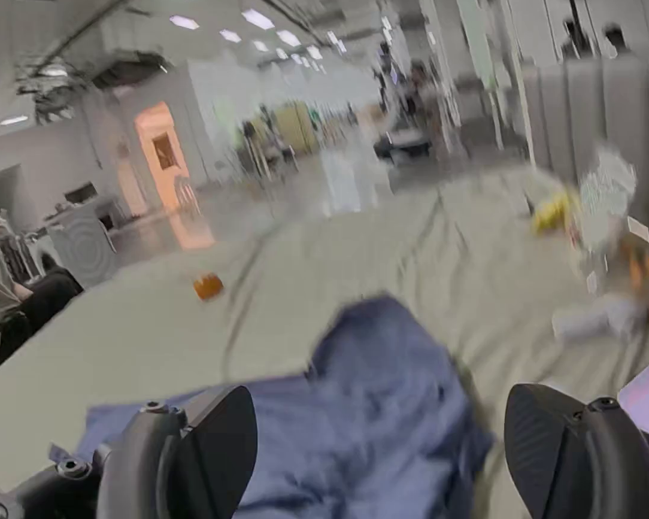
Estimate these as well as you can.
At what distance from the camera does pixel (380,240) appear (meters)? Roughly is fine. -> About 0.84 m.
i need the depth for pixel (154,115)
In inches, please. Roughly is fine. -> 263 in or so.
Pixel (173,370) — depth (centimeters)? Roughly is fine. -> Estimated at 59 cm.
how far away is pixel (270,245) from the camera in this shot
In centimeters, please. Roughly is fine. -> That's 107 cm.
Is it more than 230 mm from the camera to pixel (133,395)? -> Yes.
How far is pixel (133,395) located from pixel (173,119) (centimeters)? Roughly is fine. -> It's about 761 cm.
